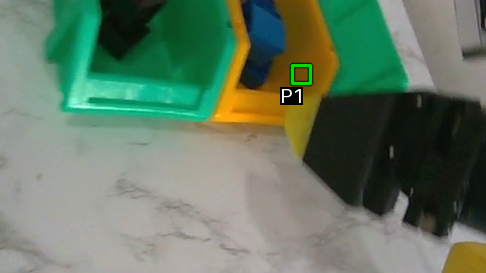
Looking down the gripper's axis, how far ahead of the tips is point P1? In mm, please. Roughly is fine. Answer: 339 millimetres.
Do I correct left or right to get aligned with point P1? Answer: Right.
